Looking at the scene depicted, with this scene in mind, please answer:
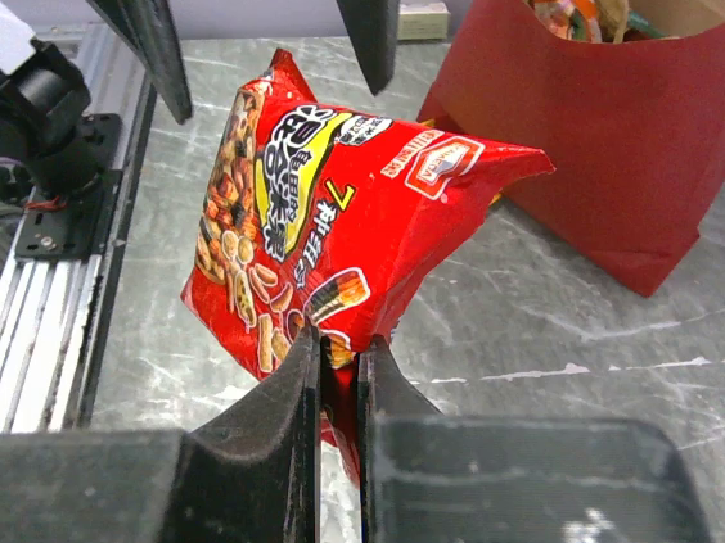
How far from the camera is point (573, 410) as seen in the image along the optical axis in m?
0.429

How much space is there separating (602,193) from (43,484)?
17.87 inches

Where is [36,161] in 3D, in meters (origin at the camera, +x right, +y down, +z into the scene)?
(-0.303, -0.103, 0.472)

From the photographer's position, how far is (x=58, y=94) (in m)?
0.441

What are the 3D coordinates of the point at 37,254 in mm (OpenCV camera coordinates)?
(-314, -16, 489)

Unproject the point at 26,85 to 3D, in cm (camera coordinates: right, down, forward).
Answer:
(-27.8, -15.4, 42.0)

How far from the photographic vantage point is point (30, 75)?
16.68 inches

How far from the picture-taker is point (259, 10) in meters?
0.702

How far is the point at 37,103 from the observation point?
42.7 centimetres

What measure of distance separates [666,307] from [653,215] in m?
0.119

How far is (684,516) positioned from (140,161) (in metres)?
0.626

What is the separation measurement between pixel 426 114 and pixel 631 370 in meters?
0.341

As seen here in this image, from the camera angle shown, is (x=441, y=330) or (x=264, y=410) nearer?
(x=264, y=410)

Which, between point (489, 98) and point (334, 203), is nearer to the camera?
point (334, 203)

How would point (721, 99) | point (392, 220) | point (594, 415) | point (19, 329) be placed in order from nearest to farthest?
point (392, 220), point (721, 99), point (594, 415), point (19, 329)

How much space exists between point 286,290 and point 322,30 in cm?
67.7

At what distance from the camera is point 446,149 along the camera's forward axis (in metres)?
0.120

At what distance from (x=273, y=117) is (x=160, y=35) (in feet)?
0.135

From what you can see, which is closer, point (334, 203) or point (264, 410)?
point (264, 410)

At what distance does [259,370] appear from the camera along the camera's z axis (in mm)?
175

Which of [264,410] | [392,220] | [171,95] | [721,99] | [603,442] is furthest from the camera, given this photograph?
[721,99]

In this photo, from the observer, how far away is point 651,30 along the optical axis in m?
0.494

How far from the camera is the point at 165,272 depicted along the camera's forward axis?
1.621ft
